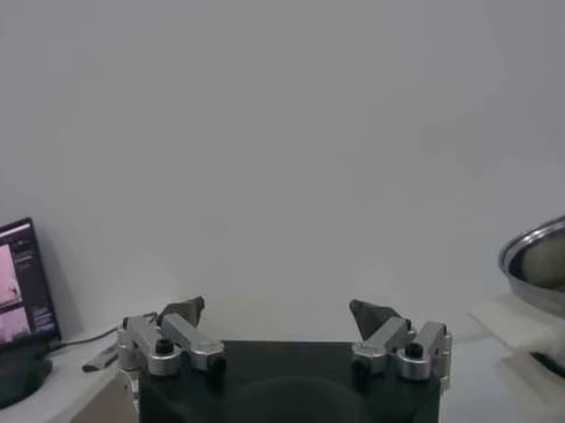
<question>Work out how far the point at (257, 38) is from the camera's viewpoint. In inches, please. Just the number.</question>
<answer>26.5</answer>
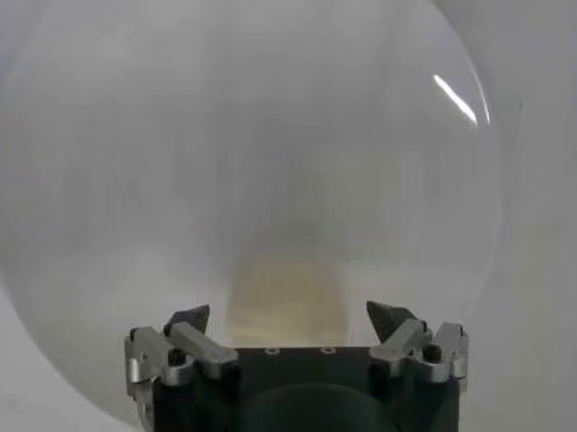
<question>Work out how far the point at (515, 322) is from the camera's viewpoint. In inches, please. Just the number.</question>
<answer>12.5</answer>
